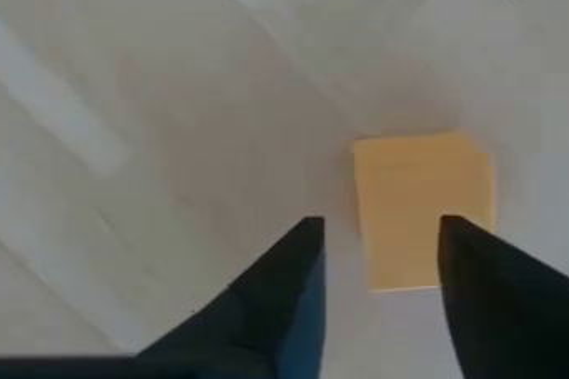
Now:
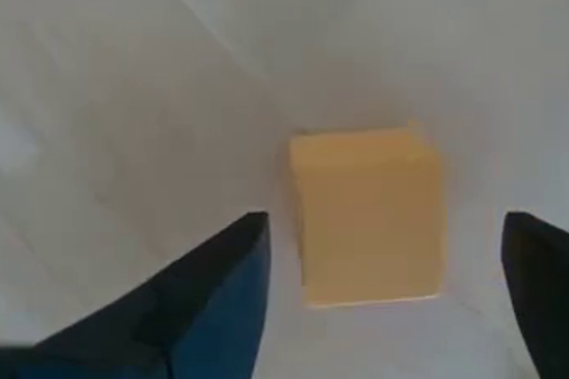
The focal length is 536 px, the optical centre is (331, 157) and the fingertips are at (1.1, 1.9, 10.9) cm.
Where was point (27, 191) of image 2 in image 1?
[118, 191]
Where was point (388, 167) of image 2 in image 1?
[441, 162]
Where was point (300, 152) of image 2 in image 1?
[359, 153]
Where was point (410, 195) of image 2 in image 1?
[460, 187]
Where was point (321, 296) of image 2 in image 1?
[380, 282]
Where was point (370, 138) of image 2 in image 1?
[422, 139]
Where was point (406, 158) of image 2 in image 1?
[457, 155]
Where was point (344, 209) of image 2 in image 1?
[402, 201]
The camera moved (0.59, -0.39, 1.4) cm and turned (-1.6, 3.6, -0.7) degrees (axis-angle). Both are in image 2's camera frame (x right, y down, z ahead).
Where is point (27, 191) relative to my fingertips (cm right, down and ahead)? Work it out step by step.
In image 1: (118, 191)
Lens distortion: small
Corrected for the turn = (118, 191) rotated by (1.6, -3.6, 0.7) degrees = (78, 174)
Disparity in x = 78 - 27 = 51 px
Pixels from centre = 78 - 331 = -253 px
Depth = (focal length * move right - pixels from centre * move ahead) / disparity = (536 * 0.59 - (-253) * 1.4) / 51 = (316.24 - (-354.2)) / 51 = 670.44 / 51 = 13.1 cm
Right of the camera = (x - centre x) * depth / focal length = (27 - 331) * 13.1 / 536 = -7.4 cm
Down from the camera = (y - centre y) * depth / focal length = (191 - 157) * 13.1 / 536 = 0.8 cm
Offset = (right, down, depth) - fingertips = (-7.4, 0.8, 13.1) - (1.1, 1.9, 10.9) = (-8.5, -1.1, 2.2) cm
Between the fingers? no
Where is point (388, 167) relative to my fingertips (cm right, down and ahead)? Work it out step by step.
In image 1: (441, 162)
Lens distortion: small
Corrected for the turn = (441, 162) rotated by (1.6, -3.6, 0.7) degrees = (406, 148)
Disparity in y = 148 - 167 = -19 px
Pixels from centre = 148 - 157 = -9 px
Depth = (focal length * move down - pixels from centre * move ahead) / disparity = (536 * (-0.39) - (-9) * 1.4) / (-19) = (-209.04 - (-12.6)) / (-19) = -196.44 / (-19) = 10.3 cm
Right of the camera = (x - centre x) * depth / focal length = (388 - 331) * 10.3 / 536 = 1.1 cm
Down from the camera = (y - centre y) * depth / focal length = (167 - 157) * 10.3 / 536 = 0.2 cm
Offset = (right, down, depth) - fingertips = (1.1, 0.2, 10.3) - (1.1, 1.9, 10.9) = (0.0, -1.7, -0.6) cm
Between the fingers? maybe
